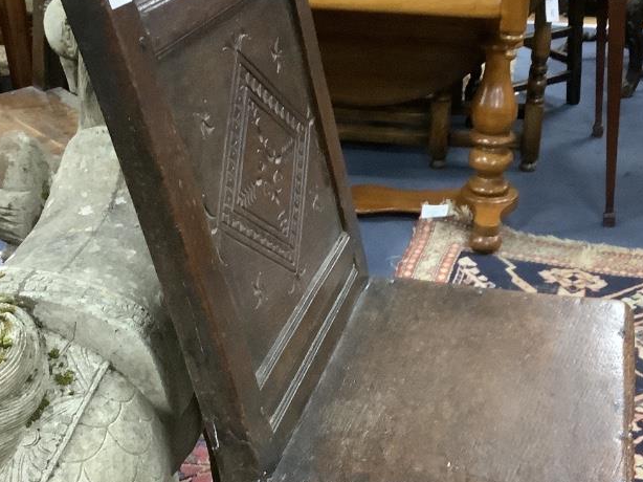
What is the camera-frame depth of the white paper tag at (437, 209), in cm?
271.1
